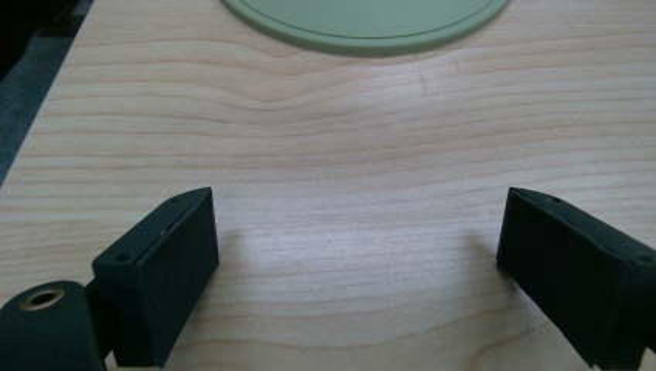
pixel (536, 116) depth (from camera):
0.124 m
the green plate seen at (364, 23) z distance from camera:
0.143 m
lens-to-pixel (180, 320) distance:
0.070 m
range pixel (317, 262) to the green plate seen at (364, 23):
0.103 m
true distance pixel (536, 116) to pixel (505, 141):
0.018 m
